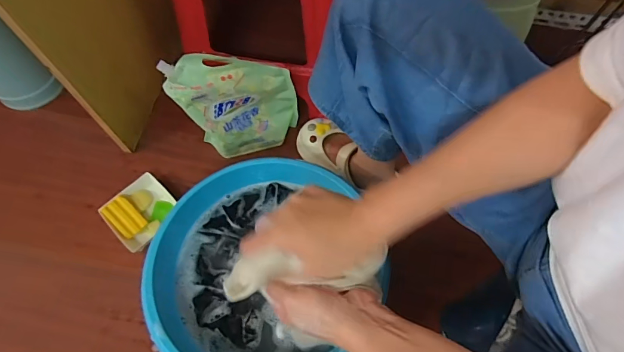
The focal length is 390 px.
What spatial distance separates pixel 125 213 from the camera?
0.77m

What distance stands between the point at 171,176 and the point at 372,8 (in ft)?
1.97

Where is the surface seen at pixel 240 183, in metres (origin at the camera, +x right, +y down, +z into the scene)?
(-0.130, 0.013, 0.708)

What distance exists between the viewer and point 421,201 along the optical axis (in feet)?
1.09

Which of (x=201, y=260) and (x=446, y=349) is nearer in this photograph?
(x=446, y=349)

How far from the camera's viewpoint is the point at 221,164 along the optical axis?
84.0 centimetres

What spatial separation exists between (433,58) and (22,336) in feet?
2.72

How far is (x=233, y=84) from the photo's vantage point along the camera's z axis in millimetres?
680

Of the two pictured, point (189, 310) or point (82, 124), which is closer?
point (189, 310)

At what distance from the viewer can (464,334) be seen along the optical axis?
2.119ft

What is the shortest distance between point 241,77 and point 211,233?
27.8 cm

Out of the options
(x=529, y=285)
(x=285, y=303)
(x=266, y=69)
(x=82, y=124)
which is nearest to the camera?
(x=285, y=303)

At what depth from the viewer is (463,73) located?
1.290 feet

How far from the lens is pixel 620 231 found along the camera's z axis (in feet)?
0.83

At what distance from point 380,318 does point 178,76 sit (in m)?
0.51

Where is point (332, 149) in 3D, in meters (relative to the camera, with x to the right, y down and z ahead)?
(0.041, -0.054, 0.781)

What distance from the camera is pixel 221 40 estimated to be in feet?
3.01

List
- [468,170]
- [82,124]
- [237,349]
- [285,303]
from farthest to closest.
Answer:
[82,124]
[237,349]
[285,303]
[468,170]

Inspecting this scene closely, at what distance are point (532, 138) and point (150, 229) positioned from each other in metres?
0.69

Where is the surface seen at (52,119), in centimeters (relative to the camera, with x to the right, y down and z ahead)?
(-59.6, -13.0, 89.9)

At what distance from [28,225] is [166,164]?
0.30m

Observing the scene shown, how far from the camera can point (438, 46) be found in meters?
0.39

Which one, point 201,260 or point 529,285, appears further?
point 201,260
